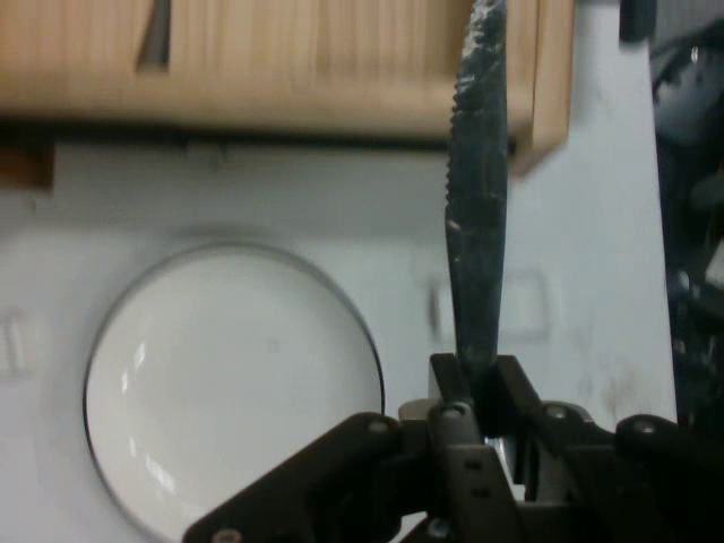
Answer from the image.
Depth of the plate at pixel [227, 384] from the viewer? Answer in a sentence.

The range from the camera to the plate at pixel [227, 384] is 42.4 cm.

The serrated knife at pixel [477, 214] to the plate at pixel [227, 384], how far? Answer in a sentence.

The serrated knife at pixel [477, 214] and the plate at pixel [227, 384] are 29.2 cm apart.

Is the serrated knife at pixel [477, 214] nearer to the camera than the spot at [131, 220], or the other way round? Answer in a sentence.

Between the spot at [131, 220] and the serrated knife at pixel [477, 214], the lens is nearest to the serrated knife at pixel [477, 214].

How far from the camera would you say the spot at [120, 368] is? Answer in a sentence.

In camera coordinates, the spot at [120, 368] has a depth of 41.8 cm.

What's the camera depth reading for the spot at [266, 326]? Answer in a sentence.

The spot at [266, 326] appears at a camera distance of 42.3 cm.

